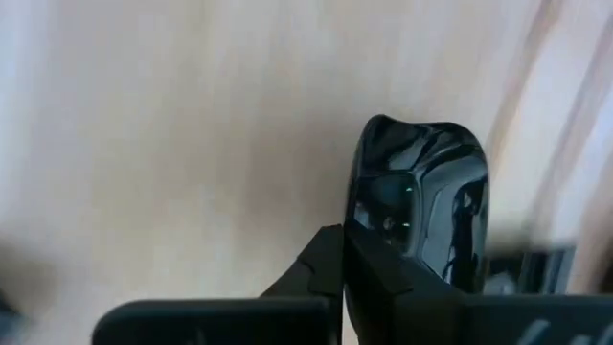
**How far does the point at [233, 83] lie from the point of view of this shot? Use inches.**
4.4 in.

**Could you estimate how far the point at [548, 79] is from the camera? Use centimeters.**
That's 15.4 cm.

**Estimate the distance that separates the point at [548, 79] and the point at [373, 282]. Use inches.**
Around 6.1 in, point to point.

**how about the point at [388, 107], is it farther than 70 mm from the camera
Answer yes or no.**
Yes.

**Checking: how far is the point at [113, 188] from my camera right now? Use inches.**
4.2 in or so.

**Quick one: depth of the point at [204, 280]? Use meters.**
Around 0.123 m.

